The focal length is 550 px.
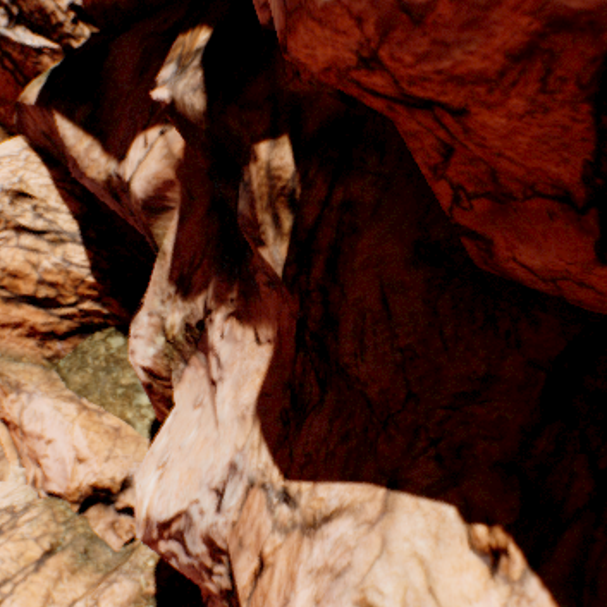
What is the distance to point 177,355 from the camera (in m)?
19.4

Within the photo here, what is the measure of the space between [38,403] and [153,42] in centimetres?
1784

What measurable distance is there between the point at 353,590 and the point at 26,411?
23422 millimetres

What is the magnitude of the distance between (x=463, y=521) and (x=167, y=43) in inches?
744

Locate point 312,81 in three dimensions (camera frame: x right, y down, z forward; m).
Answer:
(0.20, -4.64, 11.57)

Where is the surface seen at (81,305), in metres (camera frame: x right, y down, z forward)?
(-11.22, 0.10, 28.30)

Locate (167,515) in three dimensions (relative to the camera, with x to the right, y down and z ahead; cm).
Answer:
(-374, 587, 1531)

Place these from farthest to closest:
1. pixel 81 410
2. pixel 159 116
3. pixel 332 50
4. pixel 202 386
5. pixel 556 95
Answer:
pixel 81 410
pixel 159 116
pixel 202 386
pixel 332 50
pixel 556 95

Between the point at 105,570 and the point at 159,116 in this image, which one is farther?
the point at 105,570

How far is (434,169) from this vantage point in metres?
9.00

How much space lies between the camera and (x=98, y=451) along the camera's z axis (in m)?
25.4

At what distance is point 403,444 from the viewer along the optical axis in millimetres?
9773

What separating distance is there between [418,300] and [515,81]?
5.09 metres

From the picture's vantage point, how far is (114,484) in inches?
974

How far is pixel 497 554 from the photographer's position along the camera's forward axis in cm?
788

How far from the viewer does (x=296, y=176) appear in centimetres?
1240

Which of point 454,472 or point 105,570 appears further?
point 105,570

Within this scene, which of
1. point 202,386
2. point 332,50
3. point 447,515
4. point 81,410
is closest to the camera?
point 332,50

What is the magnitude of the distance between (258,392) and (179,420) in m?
5.21

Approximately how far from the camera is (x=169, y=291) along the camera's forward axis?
19.7 metres

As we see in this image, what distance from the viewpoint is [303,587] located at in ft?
32.3

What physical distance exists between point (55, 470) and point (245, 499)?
16567 millimetres

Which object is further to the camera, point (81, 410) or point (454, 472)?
point (81, 410)
